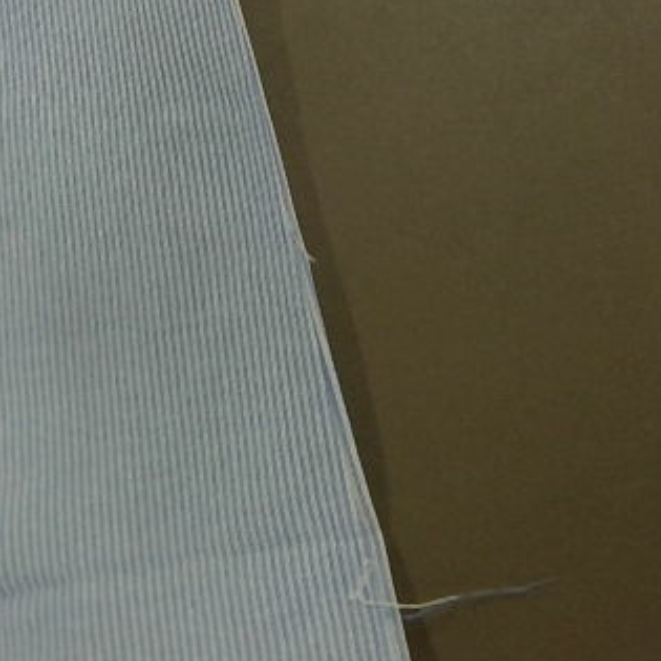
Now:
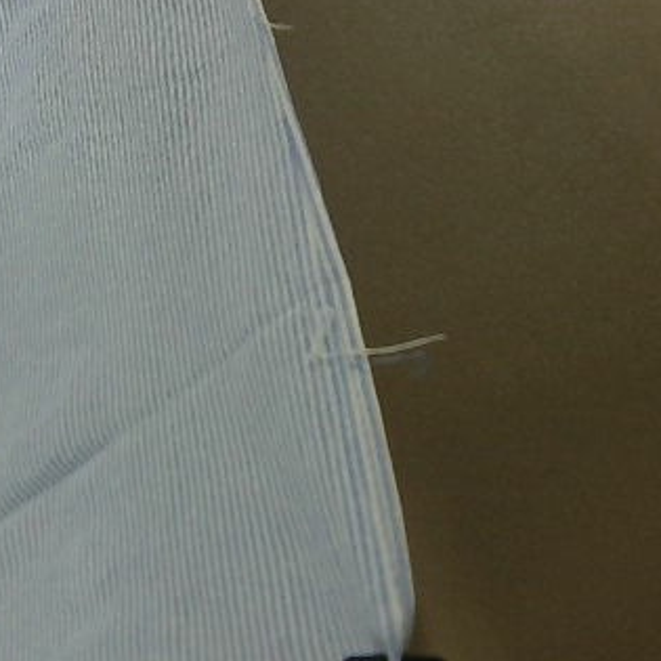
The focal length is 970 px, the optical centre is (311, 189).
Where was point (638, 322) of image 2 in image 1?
[622, 452]
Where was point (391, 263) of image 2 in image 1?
[362, 356]
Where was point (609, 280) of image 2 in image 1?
[595, 402]
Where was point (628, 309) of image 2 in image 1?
[612, 437]
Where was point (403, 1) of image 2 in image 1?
[398, 62]
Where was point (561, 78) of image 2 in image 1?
[561, 170]
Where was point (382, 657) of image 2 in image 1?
out of view
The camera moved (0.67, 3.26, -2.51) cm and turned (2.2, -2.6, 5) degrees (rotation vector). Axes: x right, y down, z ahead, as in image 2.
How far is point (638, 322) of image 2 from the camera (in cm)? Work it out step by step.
Same point in image 1: (622, 452)
Lens distortion: small
Corrected for the turn = (622, 452) rotated by (-2.2, 2.6, -5) degrees = (699, 466)
Parallax in y = 466 - 322 = 144 px
Pixels from centre = 466 - 189 = 277 px
Depth = (focal length · move down - pixels from centre · move ahead) / parallax = (970 · 3.26 - 277 · (-2.51)) / 144 = (3162.2 - (-695.27)) / 144 = 3857.47 / 144 = 26.8 cm
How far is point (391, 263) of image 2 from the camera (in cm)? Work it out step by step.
Same point in image 1: (362, 356)
Lens distortion: small
Corrected for the turn = (362, 356) rotated by (-2.2, 2.6, -5) degrees = (423, 388)
Parallax in y = 388 - 263 = 125 px
Pixels from centre = 388 - 189 = 199 px
Depth = (focal length · move down - pixels from centre · move ahead) / parallax = (970 · 3.26 - 199 · (-2.51)) / 125 = (3162.2 - (-499.49)) / 125 = 3661.69 / 125 = 29.3 cm
